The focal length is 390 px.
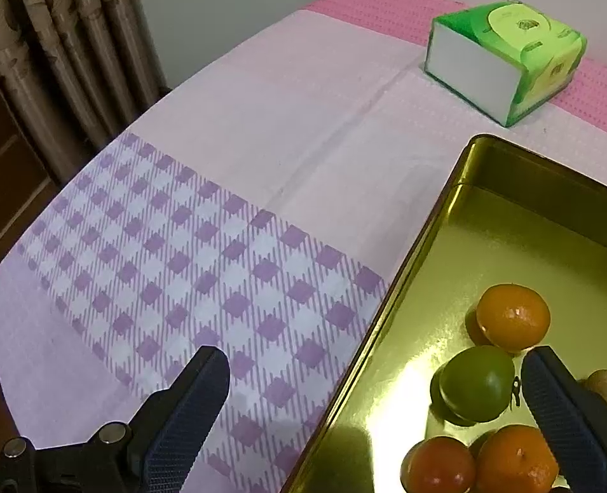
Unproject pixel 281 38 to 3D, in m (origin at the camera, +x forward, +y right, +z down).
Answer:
(0.364, -0.030, -0.213)

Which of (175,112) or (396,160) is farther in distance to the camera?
(175,112)

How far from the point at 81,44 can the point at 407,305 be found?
968 mm

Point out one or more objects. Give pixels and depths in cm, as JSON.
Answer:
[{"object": "green tissue pack", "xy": [505, 61], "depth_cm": 23.9}, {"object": "gold toffee tin", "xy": [511, 185], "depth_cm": 22.1}, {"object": "green fruit", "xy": [473, 384], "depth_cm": 15.3}, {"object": "red tomato", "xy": [436, 468], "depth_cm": 13.9}]

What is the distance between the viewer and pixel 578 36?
0.256 m

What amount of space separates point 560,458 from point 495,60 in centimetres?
27.5

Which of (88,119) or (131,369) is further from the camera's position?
(88,119)

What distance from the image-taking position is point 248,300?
0.711 ft

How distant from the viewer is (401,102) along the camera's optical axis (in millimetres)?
296

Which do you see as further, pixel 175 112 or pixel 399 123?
pixel 175 112

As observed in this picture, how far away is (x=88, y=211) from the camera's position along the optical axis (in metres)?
0.265

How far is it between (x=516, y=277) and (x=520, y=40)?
0.190 meters

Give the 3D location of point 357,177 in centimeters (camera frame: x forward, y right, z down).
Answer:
(25.6, 3.5, -4.6)

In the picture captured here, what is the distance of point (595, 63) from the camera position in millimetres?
332

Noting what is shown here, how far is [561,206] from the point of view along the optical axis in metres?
0.209

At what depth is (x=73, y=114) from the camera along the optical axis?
2.829 feet

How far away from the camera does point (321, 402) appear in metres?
0.185

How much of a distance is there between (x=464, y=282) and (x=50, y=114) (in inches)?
39.46
